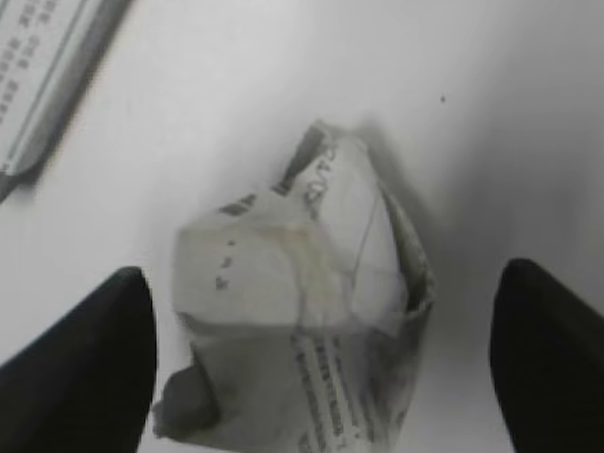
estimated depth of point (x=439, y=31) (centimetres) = 12
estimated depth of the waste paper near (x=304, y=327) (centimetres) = 11
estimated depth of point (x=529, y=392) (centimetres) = 10
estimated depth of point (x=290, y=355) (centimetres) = 12
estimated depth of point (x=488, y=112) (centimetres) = 12
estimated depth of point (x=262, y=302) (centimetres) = 10
